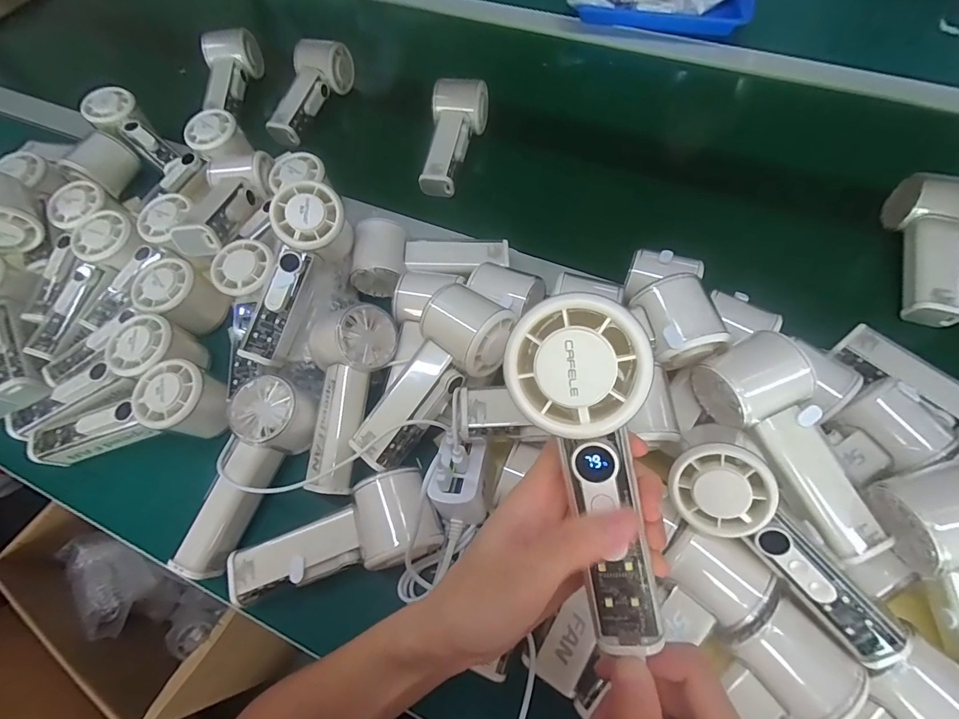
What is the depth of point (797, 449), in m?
0.272
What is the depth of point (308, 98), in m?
0.532
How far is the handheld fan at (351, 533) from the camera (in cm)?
30.9
